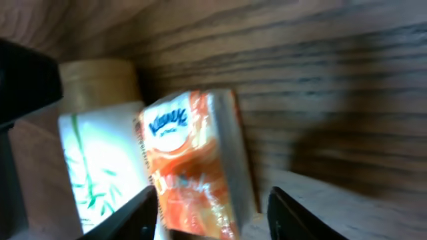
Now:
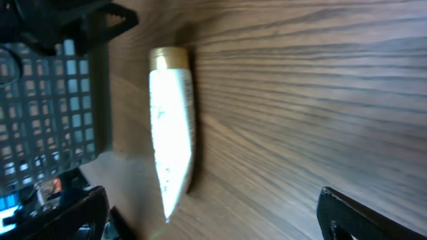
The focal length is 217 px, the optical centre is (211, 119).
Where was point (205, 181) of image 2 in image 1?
out of view
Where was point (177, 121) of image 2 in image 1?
hidden
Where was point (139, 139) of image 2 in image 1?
[69, 215]
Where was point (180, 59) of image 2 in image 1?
[121, 82]
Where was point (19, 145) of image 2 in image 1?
out of view
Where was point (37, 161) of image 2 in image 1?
out of view
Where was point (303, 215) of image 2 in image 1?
out of view
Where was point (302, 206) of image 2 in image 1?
out of view
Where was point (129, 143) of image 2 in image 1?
[54, 220]
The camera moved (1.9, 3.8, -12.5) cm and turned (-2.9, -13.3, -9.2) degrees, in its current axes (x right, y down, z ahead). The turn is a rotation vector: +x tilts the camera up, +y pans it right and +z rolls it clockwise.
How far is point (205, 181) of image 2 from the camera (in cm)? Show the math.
In image 1: out of view, so can't triangulate
Depth ≈ 29.1 cm
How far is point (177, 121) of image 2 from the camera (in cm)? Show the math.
In image 1: hidden, so can't triangulate
Depth ≈ 25.8 cm
